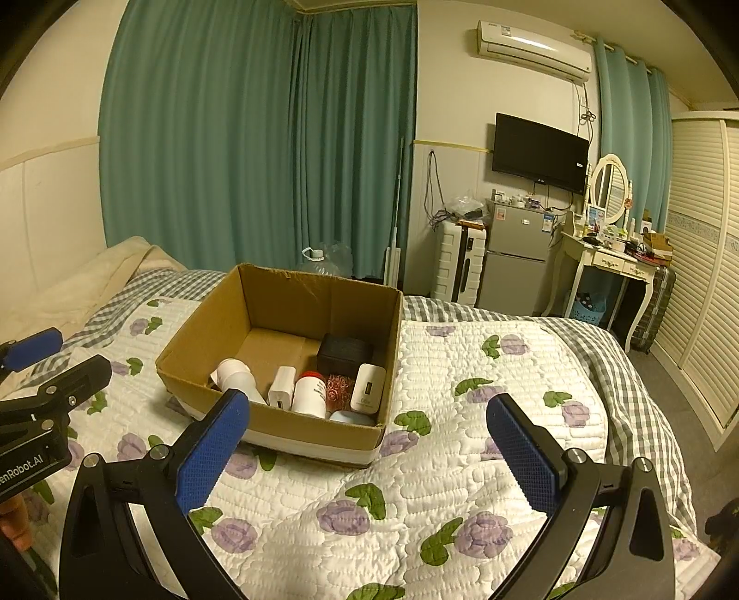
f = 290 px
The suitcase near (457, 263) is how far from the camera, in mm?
roughly 1629 millimetres

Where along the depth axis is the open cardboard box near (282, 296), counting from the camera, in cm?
roughly 36.8 centimetres

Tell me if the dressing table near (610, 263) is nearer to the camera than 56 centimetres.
no

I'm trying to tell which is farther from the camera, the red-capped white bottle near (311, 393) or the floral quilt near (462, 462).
the red-capped white bottle

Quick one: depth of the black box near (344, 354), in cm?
roughly 33.8 centimetres

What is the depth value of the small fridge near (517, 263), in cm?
roughly 156.4 centimetres

